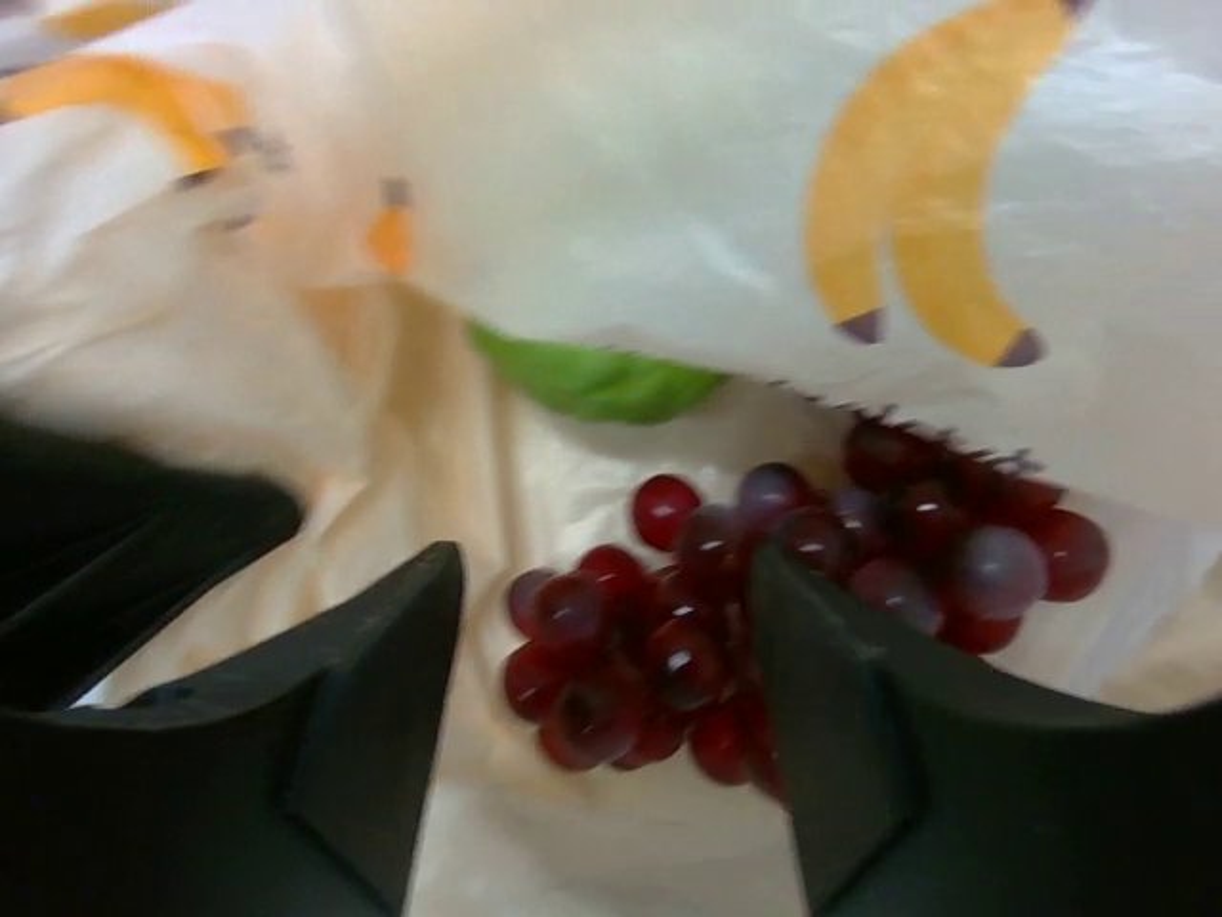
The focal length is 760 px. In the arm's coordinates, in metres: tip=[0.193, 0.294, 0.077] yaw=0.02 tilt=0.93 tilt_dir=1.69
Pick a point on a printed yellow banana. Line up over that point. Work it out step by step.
Printed yellow banana: pixel (961, 306)
Spot straight below the gripper: (628, 550)
Offset right in the picture ≈ 0.058 m
Offset up in the picture ≈ 0.039 m
Picture right, in the arm's axes = (cos(yaw), sin(yaw)) = (cos(0.02), sin(0.02)) = (1.000, 0.020)
Picture up, in the arm's axes = (-sin(yaw), cos(yaw)) = (-0.020, 1.000)
Move = offset right · picture right + offset up · picture up = 0.058 · (1.000, 0.020) + 0.039 · (-0.020, 1.000) = (0.057, 0.040) m
Target = tip + move = (0.193, 0.294) + (0.057, 0.040) = (0.250, 0.334) m
Distance to move = √(0.057² + 0.040²) = 0.070 m
Lined up to begin with (within 0.02 m)? 0.070 ≥ 0.02, so no
